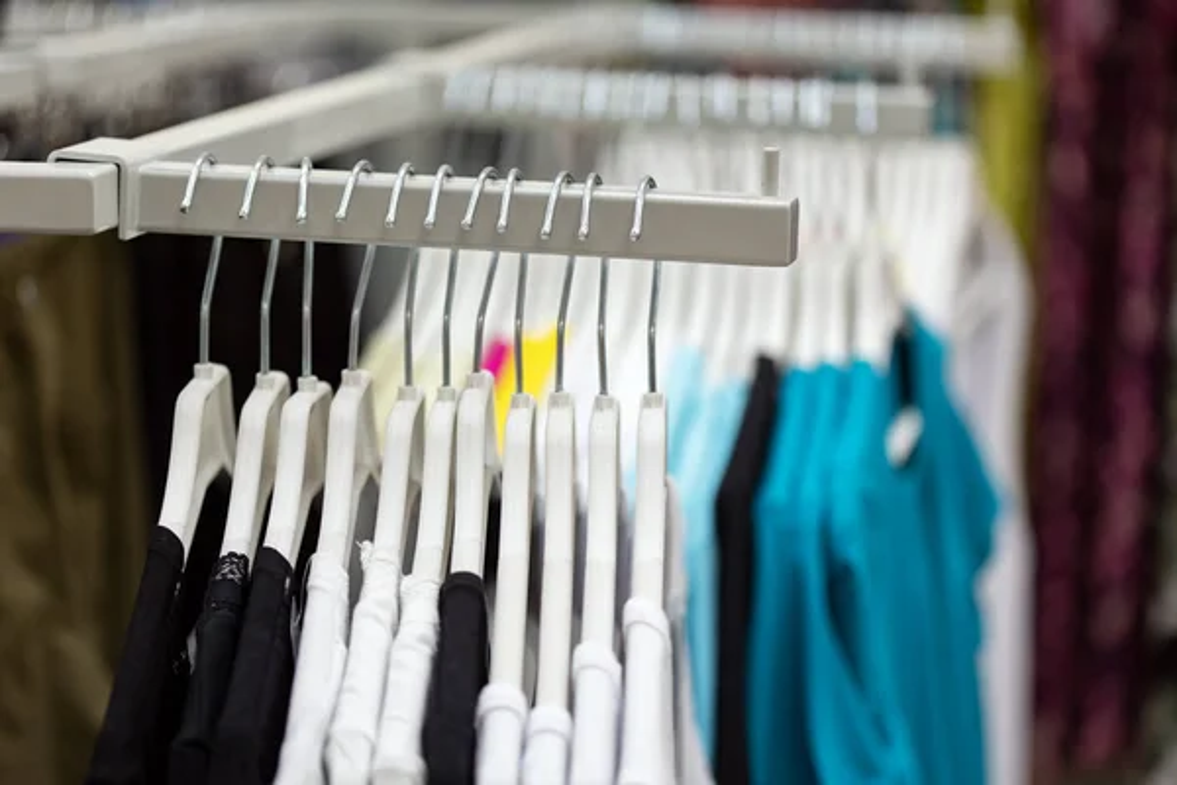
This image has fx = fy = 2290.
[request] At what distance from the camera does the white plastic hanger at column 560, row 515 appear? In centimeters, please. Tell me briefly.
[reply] Maybe 97.1 cm.
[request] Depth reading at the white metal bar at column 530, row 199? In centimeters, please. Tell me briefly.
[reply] That's 94.8 cm.
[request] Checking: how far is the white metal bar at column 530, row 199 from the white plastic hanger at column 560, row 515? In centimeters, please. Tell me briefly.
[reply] It's about 13.5 cm.
